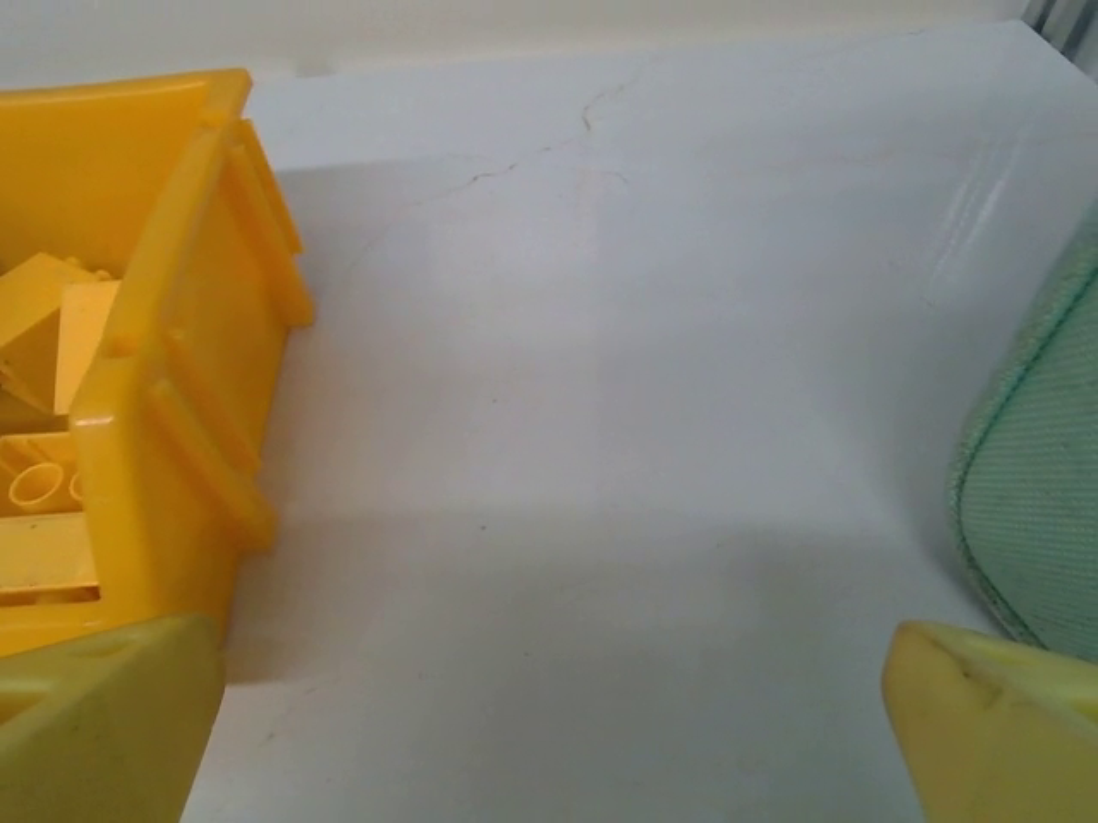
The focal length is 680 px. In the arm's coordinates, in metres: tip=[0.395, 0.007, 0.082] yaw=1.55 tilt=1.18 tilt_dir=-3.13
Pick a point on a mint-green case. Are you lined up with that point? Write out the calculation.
Mint-green case: at (1030, 480)
Where the gripper would land, going straight down: (572, 771)
Offset right in the picture ≈ 0.099 m
Offset up in the picture ≈ 0.046 m
Picture right, in the arm's axes = (cos(yaw), sin(yaw)) = (cos(1.55), sin(1.55)) = (0.021, 1.000)
Picture up, in the arm's axes = (-sin(yaw), cos(yaw)) = (-1.000, 0.021)
Move = offset right × picture right + offset up × picture up = 0.099 × (0.021, 1.000) + 0.046 × (-1.000, 0.021) = (-0.044, 0.100) m
Goal = tip + move = (0.395, 0.007) + (-0.044, 0.100) = (0.351, 0.107) m
Length of the move = √((-0.044)² + 0.100²) = 0.109 m
Lined up (within 0.02 m)? 0.109 ≥ 0.02, so no
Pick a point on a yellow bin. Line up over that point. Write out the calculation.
Yellow bin: at (189, 343)
Where the gripper would land, going straight down: (572, 771)
Offset right in the picture ≈ -0.081 m
Offset up in the picture ≈ 0.071 m
Picture right, in the arm's axes = (cos(yaw), sin(yaw)) = (cos(1.55), sin(1.55)) = (0.021, 1.000)
Picture up, in the arm's axes = (-sin(yaw), cos(yaw)) = (-1.000, 0.021)
Move = offset right × picture right + offset up × picture up = -0.081 × (0.021, 1.000) + 0.071 × (-1.000, 0.021) = (-0.073, -0.080) m
Goal = tip + move = (0.395, 0.007) + (-0.073, -0.080) = (0.322, -0.073) m
Length of the move = √((-0.073)² + (-0.080)²) = 0.108 m
Lined up already (within 0.02 m)? 0.108 ≥ 0.02, so no
